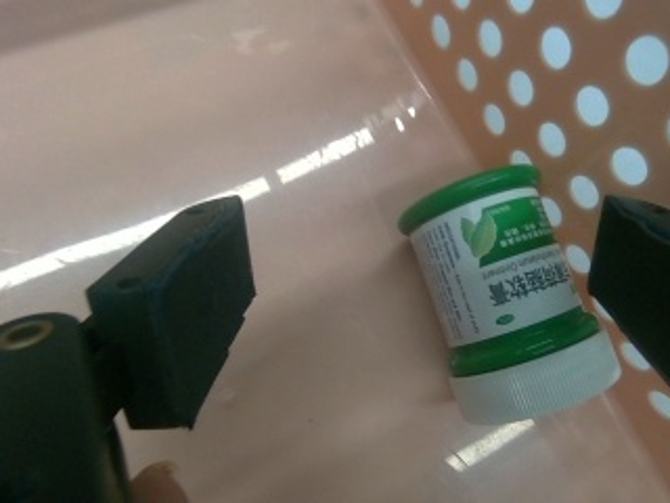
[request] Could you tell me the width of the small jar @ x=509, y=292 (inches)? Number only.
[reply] 1.3
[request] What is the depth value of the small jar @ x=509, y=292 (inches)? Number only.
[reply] 4.0
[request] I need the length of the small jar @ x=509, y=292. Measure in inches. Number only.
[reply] 2.2
